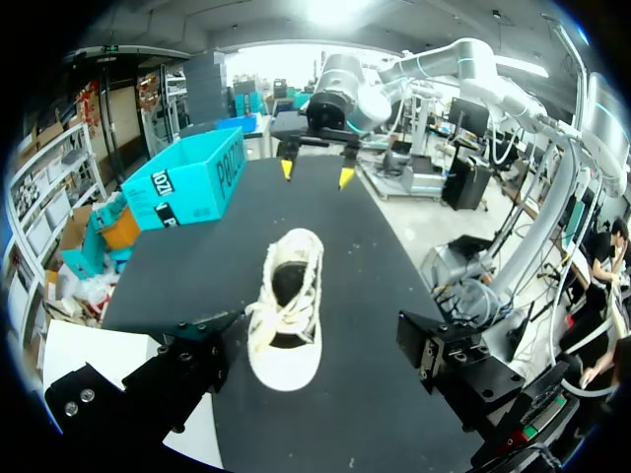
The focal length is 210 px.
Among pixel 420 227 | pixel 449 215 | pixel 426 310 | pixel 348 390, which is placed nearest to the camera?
pixel 348 390

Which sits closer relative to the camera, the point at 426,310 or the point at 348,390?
the point at 348,390

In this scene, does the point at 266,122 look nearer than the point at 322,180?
No

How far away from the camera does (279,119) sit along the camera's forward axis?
1632mm

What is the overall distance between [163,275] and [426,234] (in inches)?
73.13

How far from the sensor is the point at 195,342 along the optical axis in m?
0.061

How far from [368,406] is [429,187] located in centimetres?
229.7

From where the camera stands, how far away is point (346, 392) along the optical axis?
0.221 m

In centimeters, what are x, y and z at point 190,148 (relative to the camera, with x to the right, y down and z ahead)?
(-52.3, -37.6, 65.6)

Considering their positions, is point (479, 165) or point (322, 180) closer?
point (322, 180)

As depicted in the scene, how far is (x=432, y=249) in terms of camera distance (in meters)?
1.071

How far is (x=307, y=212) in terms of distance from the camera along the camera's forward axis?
0.512m

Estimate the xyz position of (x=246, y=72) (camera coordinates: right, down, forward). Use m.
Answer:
(-1.551, -3.556, 3.081)

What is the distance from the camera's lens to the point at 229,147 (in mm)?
527

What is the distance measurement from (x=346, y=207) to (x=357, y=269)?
0.694ft

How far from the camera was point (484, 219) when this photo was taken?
2.037m

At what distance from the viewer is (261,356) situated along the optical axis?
8.26 inches

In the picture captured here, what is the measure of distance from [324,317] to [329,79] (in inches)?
17.85

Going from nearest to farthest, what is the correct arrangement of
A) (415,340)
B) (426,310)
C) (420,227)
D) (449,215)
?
(415,340), (426,310), (420,227), (449,215)

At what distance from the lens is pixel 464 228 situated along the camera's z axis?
1.833 metres

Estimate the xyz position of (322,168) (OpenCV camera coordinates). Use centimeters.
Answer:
(0.7, -26.6, 72.8)

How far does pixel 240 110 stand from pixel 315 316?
7.321ft

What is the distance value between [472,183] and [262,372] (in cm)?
249.4
